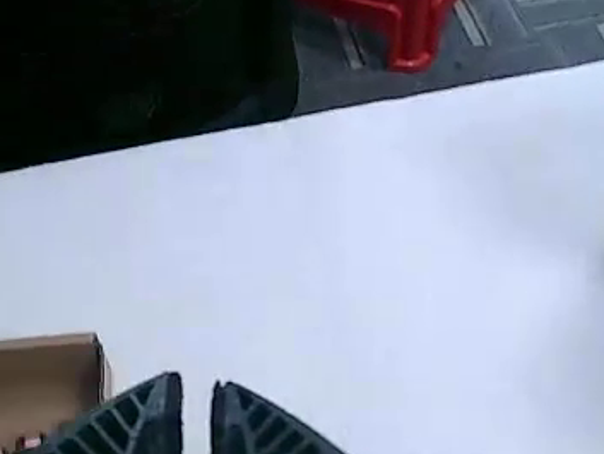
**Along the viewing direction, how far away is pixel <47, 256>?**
Approximately 41.7 centimeters.

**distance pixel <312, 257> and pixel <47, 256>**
The distance is about 14.7 centimeters.

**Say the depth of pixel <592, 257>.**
41.0 centimeters.

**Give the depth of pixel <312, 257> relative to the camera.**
The depth is 41.3 centimeters.

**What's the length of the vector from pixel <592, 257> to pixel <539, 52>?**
115.2 centimeters

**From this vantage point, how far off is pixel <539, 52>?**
I'd estimate 147.8 centimeters.

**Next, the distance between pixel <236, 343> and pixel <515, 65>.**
Roughly 120.5 centimeters.

